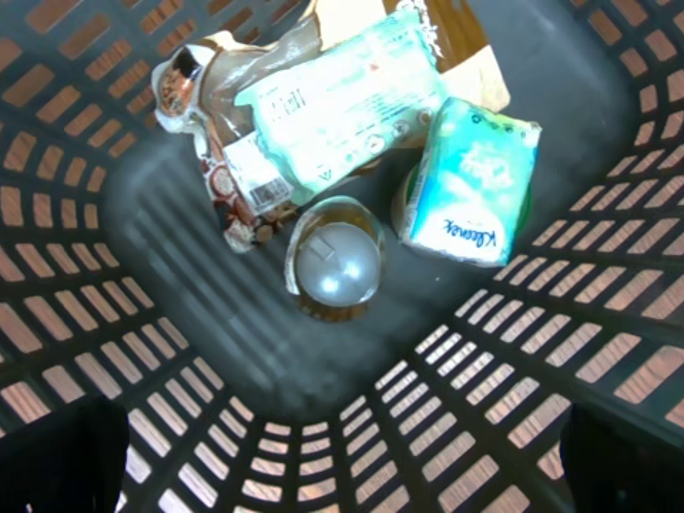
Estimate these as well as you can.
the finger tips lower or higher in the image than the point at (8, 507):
higher
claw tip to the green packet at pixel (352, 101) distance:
22.8 cm
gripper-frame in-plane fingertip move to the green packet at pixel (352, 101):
right: 0.9 cm, up: 3.3 cm
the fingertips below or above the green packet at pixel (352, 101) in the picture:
below
